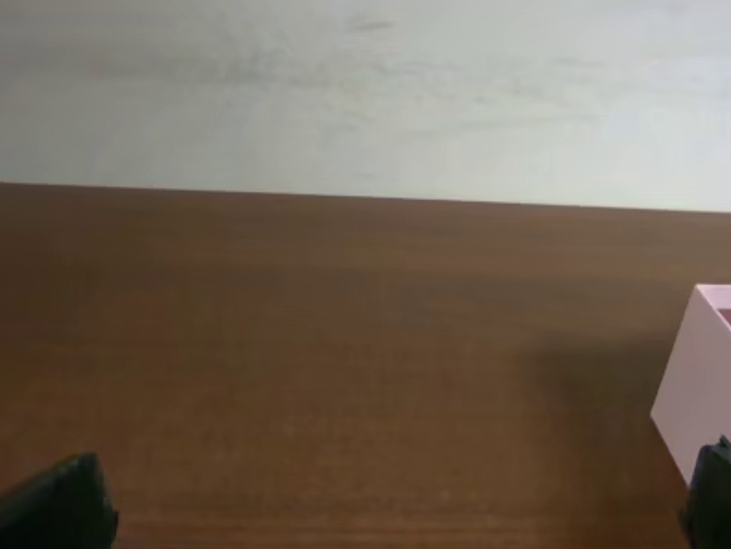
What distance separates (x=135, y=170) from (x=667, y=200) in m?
0.552

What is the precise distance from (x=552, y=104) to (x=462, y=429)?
0.364 metres

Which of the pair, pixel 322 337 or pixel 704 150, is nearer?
pixel 322 337

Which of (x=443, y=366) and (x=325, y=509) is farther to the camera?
(x=443, y=366)

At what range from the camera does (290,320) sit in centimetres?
42.8

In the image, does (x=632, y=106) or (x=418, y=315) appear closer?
(x=418, y=315)

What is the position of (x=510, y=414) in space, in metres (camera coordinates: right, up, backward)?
(0.085, -0.082, -0.348)

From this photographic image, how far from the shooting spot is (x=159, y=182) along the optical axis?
2.081ft

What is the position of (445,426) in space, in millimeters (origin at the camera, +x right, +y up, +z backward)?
(46, -86, -340)

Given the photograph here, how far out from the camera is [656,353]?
0.398 meters

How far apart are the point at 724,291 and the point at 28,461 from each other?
367 millimetres

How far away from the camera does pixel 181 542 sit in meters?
0.279

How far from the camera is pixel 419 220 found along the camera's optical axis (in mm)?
573

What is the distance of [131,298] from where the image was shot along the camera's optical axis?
45.3cm

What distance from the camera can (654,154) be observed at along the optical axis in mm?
582

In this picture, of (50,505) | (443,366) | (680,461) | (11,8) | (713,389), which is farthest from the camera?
(11,8)

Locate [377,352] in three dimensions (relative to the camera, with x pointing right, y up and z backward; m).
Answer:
(0.009, -0.051, -0.399)

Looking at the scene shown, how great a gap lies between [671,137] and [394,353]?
0.382 meters

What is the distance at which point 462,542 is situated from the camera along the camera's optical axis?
27.7cm

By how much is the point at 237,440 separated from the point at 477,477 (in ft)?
0.428

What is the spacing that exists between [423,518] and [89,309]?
0.285 meters

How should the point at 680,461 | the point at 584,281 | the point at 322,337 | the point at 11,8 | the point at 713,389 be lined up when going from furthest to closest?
1. the point at 11,8
2. the point at 584,281
3. the point at 322,337
4. the point at 680,461
5. the point at 713,389

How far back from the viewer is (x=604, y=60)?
0.543 meters
